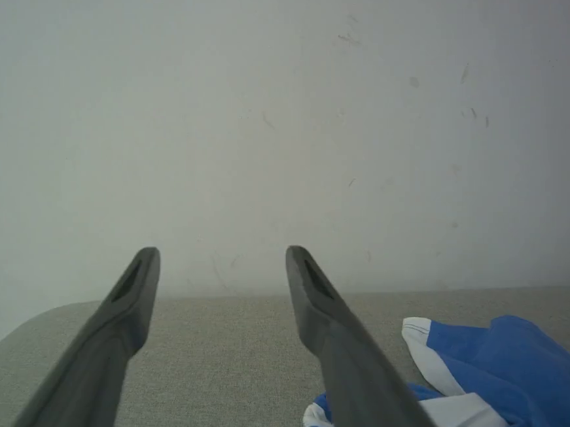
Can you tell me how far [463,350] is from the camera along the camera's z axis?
294 millimetres

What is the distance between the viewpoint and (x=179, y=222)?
526mm

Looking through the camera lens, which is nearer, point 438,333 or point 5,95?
point 438,333

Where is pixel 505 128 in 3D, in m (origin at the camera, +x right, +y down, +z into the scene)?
(0.297, -0.116, 0.470)

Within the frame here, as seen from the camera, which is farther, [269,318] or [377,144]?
[377,144]

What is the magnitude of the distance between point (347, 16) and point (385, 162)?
20.2 centimetres

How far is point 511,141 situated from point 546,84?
80 mm

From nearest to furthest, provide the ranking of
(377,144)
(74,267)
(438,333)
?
1. (438,333)
2. (377,144)
3. (74,267)

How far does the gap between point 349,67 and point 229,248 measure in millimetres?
331

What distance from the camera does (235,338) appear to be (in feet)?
1.187

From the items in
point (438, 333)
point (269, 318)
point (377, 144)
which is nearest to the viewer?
point (438, 333)

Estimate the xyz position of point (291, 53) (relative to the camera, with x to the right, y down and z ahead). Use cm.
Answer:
(0.9, -21.3, 42.6)

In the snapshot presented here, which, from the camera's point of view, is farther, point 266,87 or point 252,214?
point 252,214

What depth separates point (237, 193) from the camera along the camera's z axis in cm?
50.6

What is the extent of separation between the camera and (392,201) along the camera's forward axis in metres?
0.512

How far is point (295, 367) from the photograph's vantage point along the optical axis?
1.034 ft

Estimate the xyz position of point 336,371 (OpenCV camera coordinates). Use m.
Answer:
(0.011, 0.034, 0.071)

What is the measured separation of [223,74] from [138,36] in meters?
0.129

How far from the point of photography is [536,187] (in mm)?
503

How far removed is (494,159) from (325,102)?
251 mm

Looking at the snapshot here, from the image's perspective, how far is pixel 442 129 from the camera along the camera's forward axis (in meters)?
0.469

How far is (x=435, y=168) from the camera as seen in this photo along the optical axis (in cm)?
49.2

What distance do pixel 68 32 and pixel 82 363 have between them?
1.718ft
